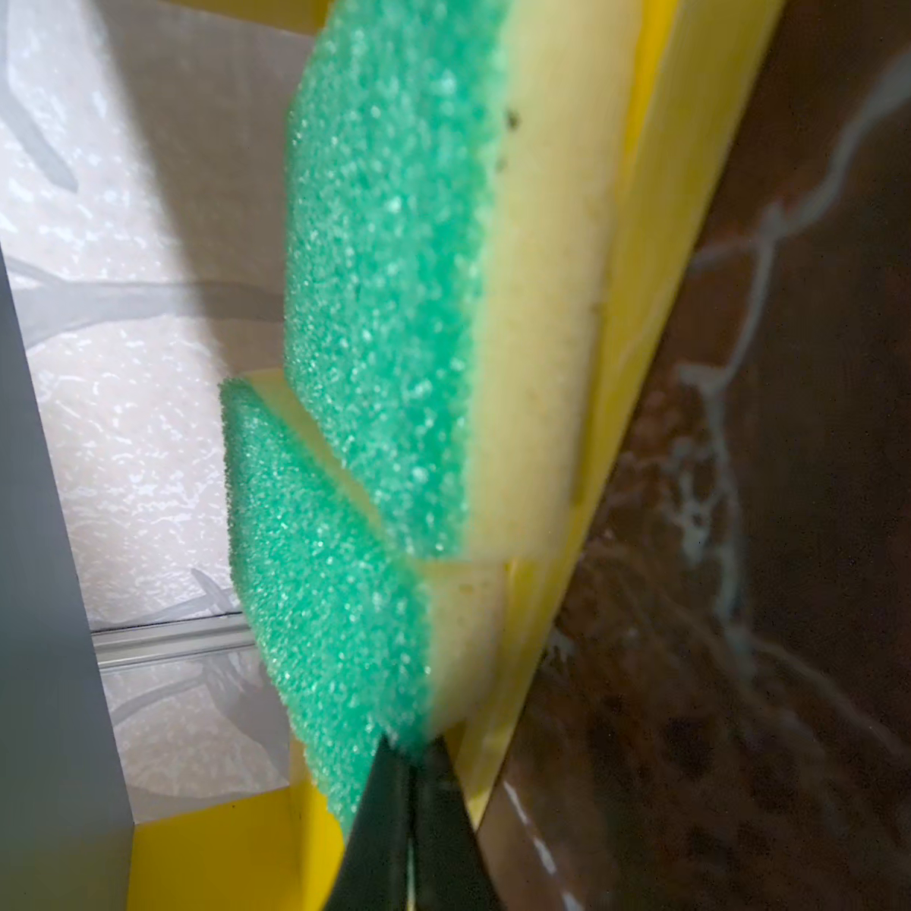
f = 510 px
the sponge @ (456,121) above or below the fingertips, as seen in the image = above
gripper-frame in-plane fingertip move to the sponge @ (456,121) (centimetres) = right by 0.7, up by 9.3
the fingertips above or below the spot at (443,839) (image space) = above
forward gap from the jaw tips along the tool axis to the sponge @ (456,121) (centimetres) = 0.7
